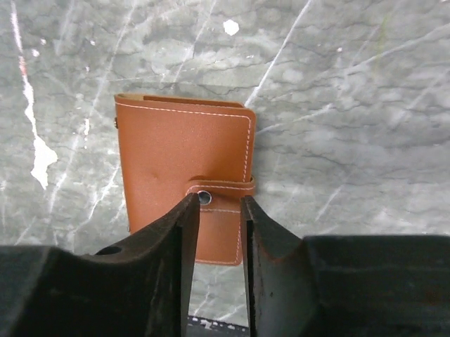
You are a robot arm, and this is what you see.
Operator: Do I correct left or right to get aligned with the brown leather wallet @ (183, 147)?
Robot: left
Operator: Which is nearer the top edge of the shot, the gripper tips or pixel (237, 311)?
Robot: the gripper tips
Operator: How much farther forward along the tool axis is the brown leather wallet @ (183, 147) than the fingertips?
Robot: 2.1 cm
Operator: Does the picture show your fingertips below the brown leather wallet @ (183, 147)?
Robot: yes
